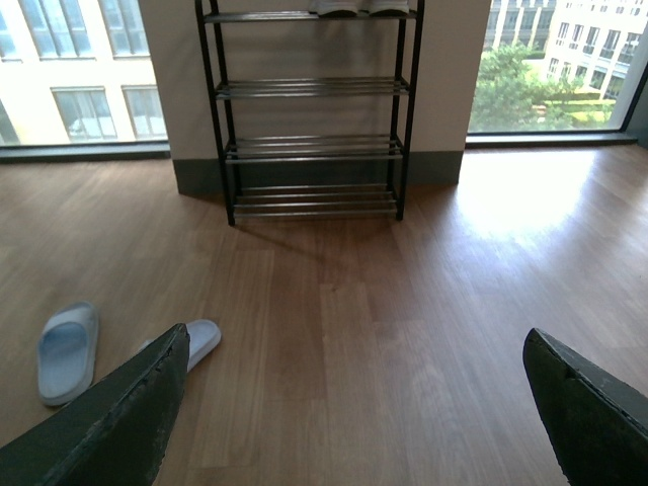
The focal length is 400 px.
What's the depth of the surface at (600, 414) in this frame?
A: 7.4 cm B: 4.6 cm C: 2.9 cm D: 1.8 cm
A
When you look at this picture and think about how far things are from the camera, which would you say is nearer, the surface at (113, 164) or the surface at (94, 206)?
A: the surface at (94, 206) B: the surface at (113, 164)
A
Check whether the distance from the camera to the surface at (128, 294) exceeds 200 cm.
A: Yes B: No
B
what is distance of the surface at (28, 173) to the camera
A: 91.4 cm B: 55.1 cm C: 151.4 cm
C
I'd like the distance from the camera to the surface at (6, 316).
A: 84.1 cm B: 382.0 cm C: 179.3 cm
A
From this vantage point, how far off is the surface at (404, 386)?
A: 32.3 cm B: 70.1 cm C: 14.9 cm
B
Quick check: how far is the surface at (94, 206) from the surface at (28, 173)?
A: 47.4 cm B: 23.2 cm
A
